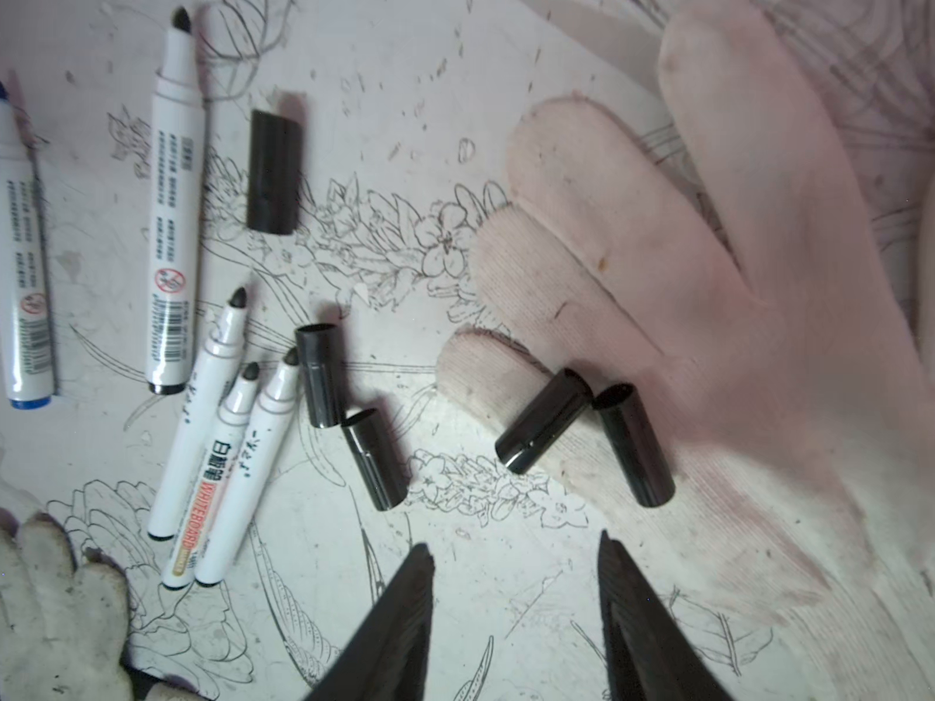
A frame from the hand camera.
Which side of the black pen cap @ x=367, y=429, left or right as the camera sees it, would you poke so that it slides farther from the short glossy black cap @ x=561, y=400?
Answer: Right.
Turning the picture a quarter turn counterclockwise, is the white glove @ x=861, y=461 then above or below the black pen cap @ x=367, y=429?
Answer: Above.
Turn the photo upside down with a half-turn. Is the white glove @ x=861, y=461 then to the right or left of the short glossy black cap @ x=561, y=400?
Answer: Left.
